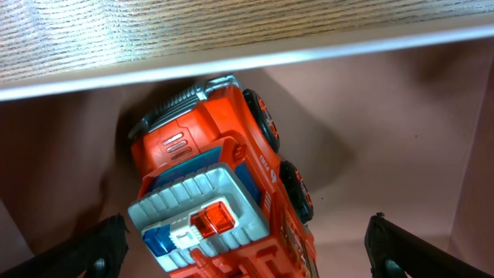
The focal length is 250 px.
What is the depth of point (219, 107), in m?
0.092
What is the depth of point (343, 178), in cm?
14.8
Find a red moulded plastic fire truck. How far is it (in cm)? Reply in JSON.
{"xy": [221, 211], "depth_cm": 7.5}
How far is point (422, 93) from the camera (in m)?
0.128
